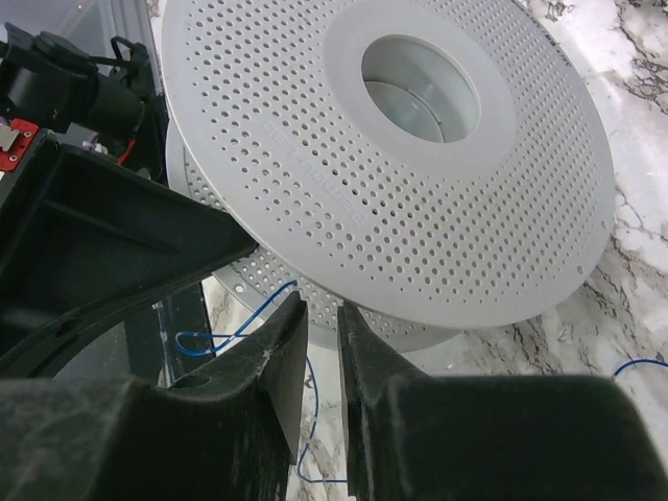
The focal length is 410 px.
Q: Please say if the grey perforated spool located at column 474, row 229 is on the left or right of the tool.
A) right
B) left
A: A) right
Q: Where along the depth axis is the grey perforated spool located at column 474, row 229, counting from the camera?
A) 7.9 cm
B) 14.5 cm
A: B) 14.5 cm
